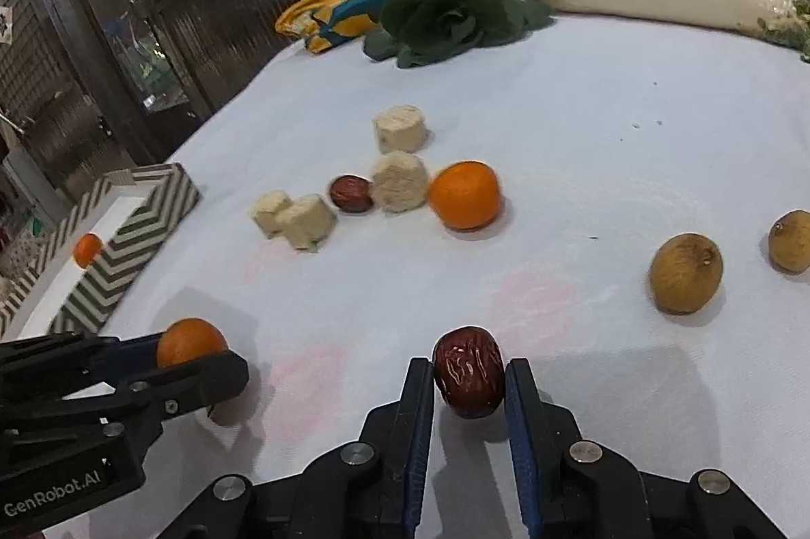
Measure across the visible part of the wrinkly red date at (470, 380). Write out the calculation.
Real size ≈ 2.7 cm
Endpoints: (460, 328), (477, 416)
Size in pixels = √((477 − 460)² + (416 − 328)²) = 90 px
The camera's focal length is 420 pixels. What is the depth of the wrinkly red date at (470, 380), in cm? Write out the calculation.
Depth = focal length × real size ÷ size in pixels = 420 × 2.7 ÷ 90 = 12.6 cm
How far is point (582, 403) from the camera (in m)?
0.128
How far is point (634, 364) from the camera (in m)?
0.131
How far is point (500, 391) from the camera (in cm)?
11.9
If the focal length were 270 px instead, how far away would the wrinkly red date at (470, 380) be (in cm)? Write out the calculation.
Depth = focal length × real size ÷ size in pixels = 270 × 2.7 ÷ 90 = 8.1 cm
